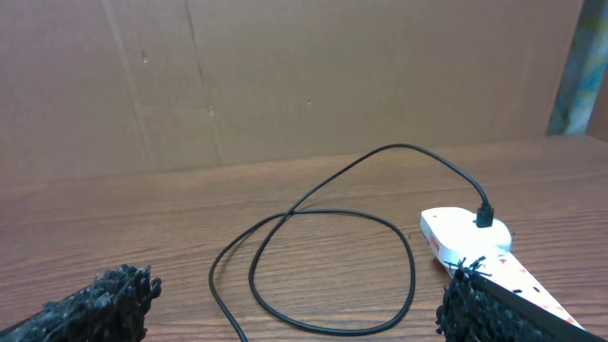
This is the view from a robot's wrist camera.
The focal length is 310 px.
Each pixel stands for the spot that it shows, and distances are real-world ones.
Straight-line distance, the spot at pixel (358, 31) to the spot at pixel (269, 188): 0.314 m.
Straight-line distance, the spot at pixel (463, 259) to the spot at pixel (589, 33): 0.533 m.
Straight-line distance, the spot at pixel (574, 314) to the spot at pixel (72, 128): 0.810 m.
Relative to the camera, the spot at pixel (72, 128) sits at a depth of 0.616 m.
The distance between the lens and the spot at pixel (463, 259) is 0.287 m.
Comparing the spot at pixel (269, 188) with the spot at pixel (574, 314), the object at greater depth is the spot at pixel (269, 188).
